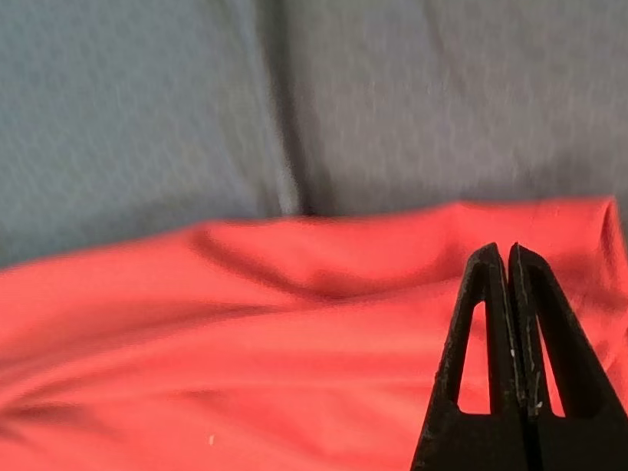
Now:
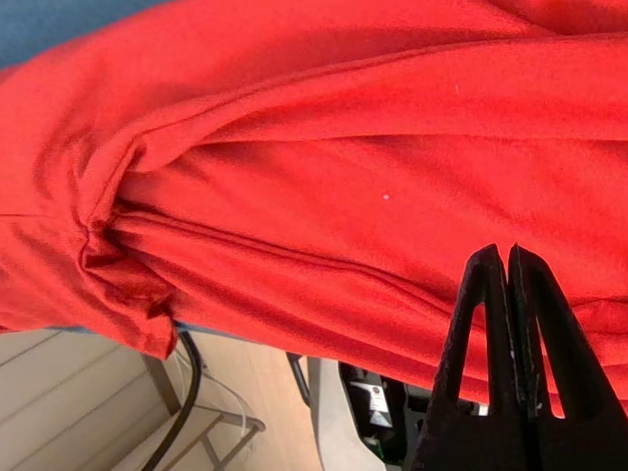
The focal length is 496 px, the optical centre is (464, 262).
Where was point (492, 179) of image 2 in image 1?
[304, 419]
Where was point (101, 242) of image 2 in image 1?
out of view
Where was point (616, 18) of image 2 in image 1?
[376, 279]
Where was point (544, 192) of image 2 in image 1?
[353, 427]
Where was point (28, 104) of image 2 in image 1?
out of view
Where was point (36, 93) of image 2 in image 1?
out of view
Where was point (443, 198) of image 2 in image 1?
[261, 440]
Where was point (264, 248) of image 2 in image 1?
out of view
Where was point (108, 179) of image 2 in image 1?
out of view
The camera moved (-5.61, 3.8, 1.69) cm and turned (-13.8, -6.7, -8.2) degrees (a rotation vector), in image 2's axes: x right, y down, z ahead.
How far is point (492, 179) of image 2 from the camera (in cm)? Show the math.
In image 1: (304, 419)
Lens distortion: small
With the camera's turn undone = (304, 419) rotated by (13.8, 6.7, 8.2) degrees = (360, 274)
Disparity in x = 360 - 492 = -132 px
Pixels from centre = 360 - 464 = -104 px
Depth = (focal length * move right - pixels from centre * move ahead) / disparity = (496 * (-5.61) - (-104) * 1.69) / (-132) = (-2782.56 - (-175.76)) / (-132) = -2606.8 / (-132) = 19.7 cm
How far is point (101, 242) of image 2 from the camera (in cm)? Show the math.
In image 1: out of view, so can't triangulate
Depth by eye: about 27.4 cm
